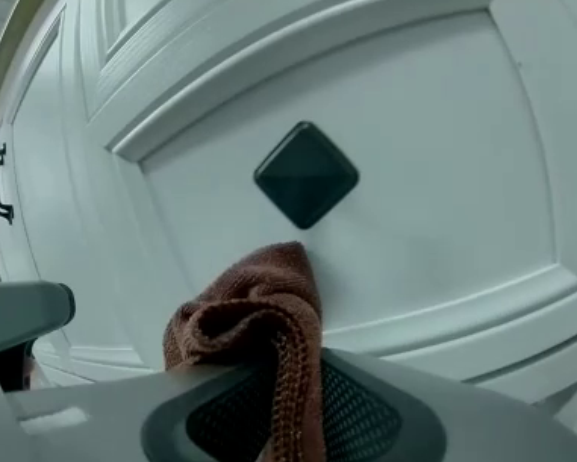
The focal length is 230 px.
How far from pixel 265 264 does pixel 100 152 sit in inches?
5.17

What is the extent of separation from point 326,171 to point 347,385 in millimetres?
80

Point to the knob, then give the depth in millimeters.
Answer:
(305, 176), 80 millimeters

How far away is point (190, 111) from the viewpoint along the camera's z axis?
104 millimetres

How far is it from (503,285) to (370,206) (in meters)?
0.074

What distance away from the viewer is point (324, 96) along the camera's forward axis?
8.7cm

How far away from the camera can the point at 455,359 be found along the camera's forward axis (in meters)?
0.090

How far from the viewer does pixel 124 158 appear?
0.120m

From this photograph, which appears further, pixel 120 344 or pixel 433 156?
pixel 120 344

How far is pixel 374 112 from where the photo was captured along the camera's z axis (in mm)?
83

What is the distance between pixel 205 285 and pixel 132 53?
0.499 ft

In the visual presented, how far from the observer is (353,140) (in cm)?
8.8

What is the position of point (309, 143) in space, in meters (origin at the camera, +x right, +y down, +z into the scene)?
(0.007, -0.031, 0.077)

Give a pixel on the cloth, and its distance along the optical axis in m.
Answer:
(267, 344), 0.094 m

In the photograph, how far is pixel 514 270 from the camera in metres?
0.075

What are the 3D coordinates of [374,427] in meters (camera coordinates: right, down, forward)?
(0.027, 0.064, 0.056)

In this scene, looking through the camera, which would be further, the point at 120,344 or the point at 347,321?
the point at 120,344

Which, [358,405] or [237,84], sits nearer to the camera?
[358,405]

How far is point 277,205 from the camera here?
0.085 m
